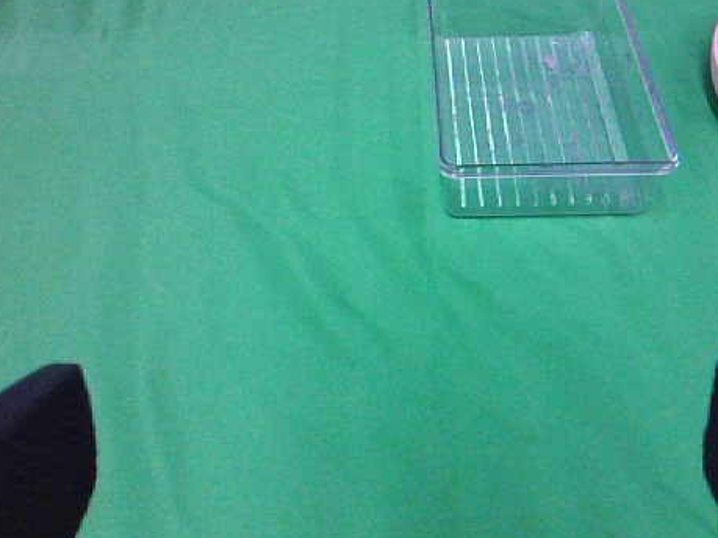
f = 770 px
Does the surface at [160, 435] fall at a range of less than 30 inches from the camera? yes
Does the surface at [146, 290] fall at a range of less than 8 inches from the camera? no
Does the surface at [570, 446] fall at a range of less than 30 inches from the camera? yes
